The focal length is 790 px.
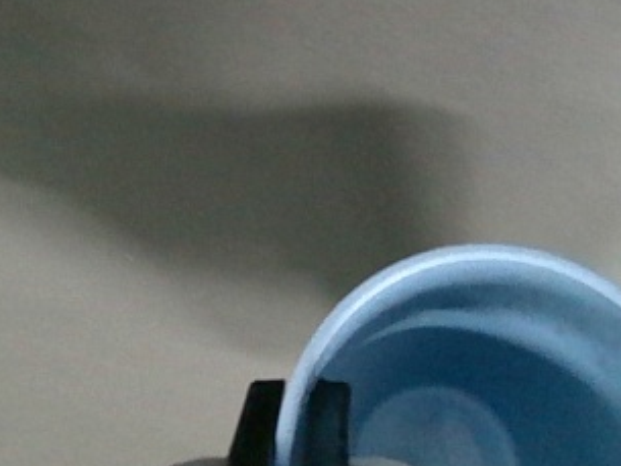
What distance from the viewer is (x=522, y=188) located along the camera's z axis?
0.19 metres

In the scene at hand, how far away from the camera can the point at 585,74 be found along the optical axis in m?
0.16

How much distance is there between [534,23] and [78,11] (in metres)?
0.09

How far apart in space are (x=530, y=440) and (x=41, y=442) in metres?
0.20

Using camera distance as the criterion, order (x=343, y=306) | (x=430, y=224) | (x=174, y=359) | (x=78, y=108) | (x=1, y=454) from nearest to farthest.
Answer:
(x=343, y=306), (x=78, y=108), (x=430, y=224), (x=174, y=359), (x=1, y=454)

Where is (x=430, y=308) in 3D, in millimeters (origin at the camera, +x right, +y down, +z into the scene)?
(27, 17, 177)

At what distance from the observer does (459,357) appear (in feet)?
0.63

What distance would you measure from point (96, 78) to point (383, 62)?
57 millimetres

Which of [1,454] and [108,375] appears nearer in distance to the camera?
[108,375]

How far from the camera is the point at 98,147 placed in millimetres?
173

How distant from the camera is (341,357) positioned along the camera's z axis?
7.22 inches

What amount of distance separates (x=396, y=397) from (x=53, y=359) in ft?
0.38

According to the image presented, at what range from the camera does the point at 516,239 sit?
202 mm

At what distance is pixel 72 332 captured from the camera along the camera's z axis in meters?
0.24

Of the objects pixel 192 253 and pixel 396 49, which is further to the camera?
pixel 192 253

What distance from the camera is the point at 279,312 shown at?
231 millimetres

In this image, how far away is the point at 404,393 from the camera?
20.1 cm

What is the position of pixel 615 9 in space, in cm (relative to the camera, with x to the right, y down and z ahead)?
(5.7, -4.2, 14.2)

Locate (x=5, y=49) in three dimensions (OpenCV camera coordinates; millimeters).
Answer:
(-58, -35, 150)

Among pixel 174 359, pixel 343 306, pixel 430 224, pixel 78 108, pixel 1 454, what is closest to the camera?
pixel 343 306

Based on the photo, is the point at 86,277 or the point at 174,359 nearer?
the point at 86,277

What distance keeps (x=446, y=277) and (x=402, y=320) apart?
0.03 metres

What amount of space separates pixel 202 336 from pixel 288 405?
106 millimetres
